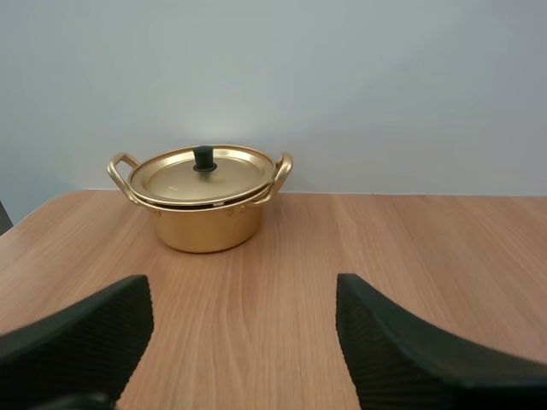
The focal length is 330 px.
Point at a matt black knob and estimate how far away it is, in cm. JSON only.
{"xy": [203, 157], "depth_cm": 36.7}
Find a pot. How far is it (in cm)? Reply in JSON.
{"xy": [205, 230], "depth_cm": 34.1}
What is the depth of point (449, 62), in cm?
40.8
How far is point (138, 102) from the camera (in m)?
0.445
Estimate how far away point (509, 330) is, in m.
0.280
